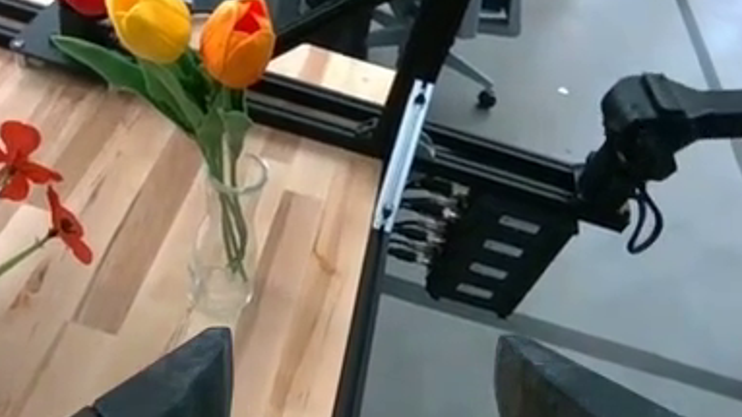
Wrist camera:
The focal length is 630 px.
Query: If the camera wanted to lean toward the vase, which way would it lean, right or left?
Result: left
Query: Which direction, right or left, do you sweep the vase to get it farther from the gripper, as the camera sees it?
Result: left
